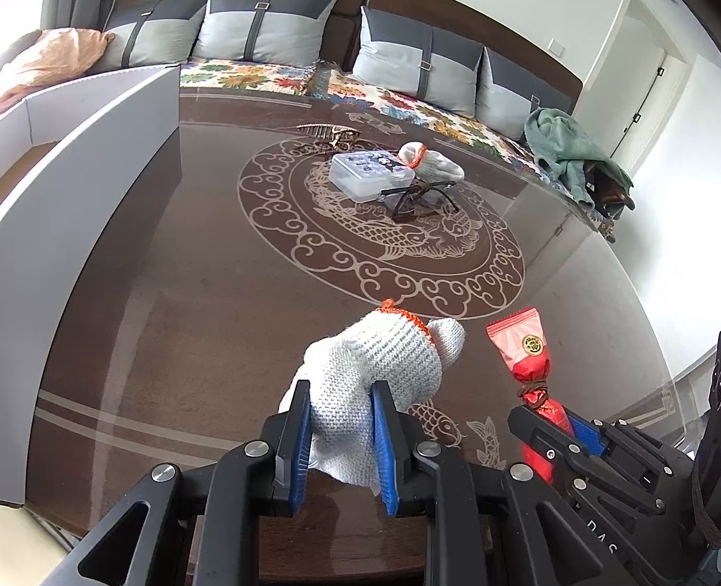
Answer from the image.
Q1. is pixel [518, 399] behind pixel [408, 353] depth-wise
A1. Yes.

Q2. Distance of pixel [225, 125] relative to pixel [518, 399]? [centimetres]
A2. Approx. 50.5 centimetres.

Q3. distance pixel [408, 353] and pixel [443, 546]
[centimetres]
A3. Approx. 9.5 centimetres.

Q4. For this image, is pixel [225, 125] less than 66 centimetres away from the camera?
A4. Yes.

